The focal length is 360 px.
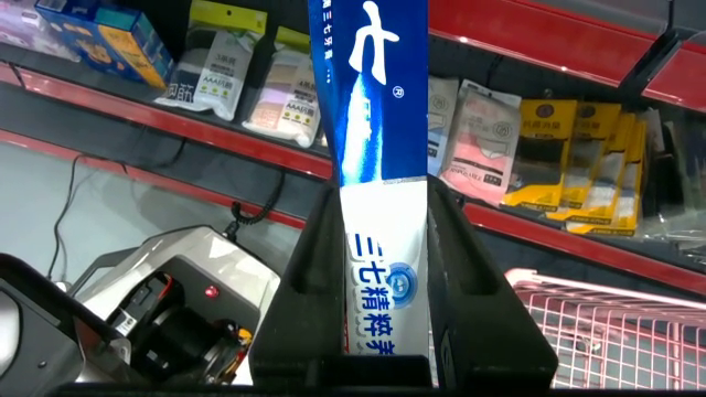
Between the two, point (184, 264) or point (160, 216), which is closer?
point (184, 264)

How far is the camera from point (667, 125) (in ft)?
2.13

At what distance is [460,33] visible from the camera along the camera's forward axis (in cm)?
28.8

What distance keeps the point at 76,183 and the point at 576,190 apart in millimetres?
1413

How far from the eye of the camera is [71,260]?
113.2cm

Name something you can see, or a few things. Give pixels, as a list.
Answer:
- box (375, 165)

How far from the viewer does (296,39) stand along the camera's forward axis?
2.418 feet

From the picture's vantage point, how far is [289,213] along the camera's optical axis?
1.06 m

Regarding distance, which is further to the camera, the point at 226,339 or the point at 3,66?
the point at 226,339

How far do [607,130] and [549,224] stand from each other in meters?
0.20

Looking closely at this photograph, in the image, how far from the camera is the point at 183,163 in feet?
3.58

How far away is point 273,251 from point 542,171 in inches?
30.95

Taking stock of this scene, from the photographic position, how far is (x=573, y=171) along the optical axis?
610mm

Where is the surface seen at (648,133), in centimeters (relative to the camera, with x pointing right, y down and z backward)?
(55.0, -11.6, -65.2)

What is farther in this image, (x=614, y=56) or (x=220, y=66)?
(x=220, y=66)

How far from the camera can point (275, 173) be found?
107.9 cm

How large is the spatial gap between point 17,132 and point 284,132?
1.02 m

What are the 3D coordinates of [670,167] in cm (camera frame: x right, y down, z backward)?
(57.2, -5.3, -63.2)
